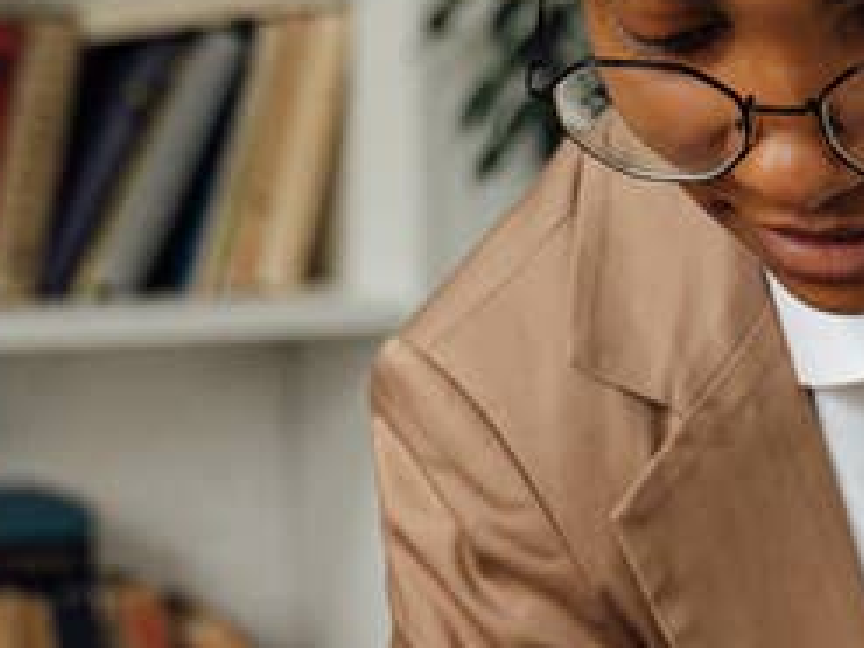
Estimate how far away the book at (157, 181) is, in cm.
189.7
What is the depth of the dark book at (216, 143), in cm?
193.7
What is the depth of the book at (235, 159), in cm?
193.2
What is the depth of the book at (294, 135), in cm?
193.7
